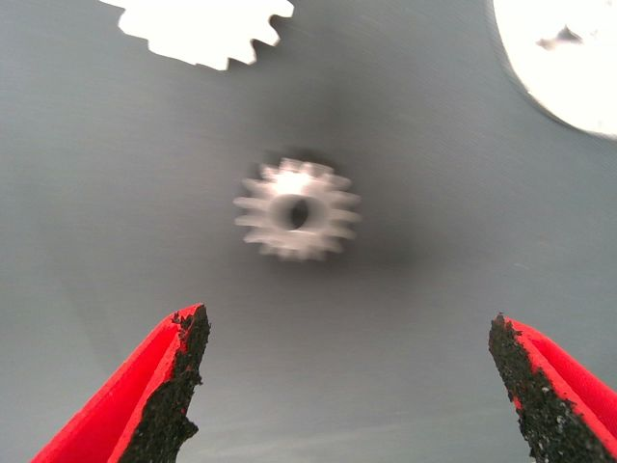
(1) How far away does the spot at <327, 103> sit from the point where this was shot?
Solution: 15.3cm.
(2) If I'm looking through this camera, how far away is the spot at <285, 260>?
Solution: 18.1cm.
(3) How much further away from here is the spot at <362, 373> than the spot at <50, 201>?
Solution: 5.5cm.
(4) I want to know how far the spot at <382, 267> is from the spot at <96, 234>.
Solution: 13.4cm.
(5) Does the gap between the lens and the spot at <149, 236> exceed 20cm? (yes/no)
Solution: No.
(6) How far does the spot at <96, 234> lie from the point of view of this shot?
Solution: 16.9cm.
(7) How far is the spot at <382, 267> from me, looking through this camera?
Solution: 18.8cm.
(8) Measure the straight-line distance from the spot at <50, 201> to the spot at <149, 236>.
Solution: 4.3cm.
